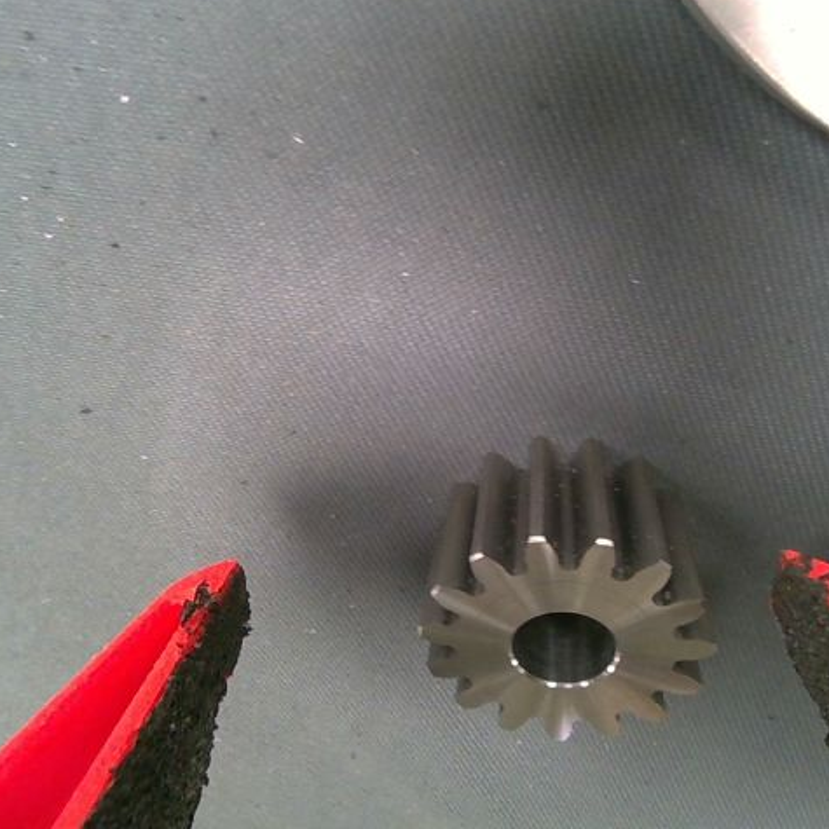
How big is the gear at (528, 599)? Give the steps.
Real span ≈ 3.9 cm
Opposite edges: (421, 627), (689, 557)
Apparent span = √((689 - 421)² + (627 - 557)²) = 277 px
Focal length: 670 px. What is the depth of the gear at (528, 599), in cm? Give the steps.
Depth = focal length × real span / apparent span = 670 × 3.9 / 277 = 9.4 cm
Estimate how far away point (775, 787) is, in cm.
14.2
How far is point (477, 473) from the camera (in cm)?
11.0
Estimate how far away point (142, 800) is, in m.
0.066
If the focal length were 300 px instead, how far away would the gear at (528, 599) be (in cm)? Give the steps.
Depth = focal length × real span / apparent span = 300 × 3.9 / 277 = 4.2 cm
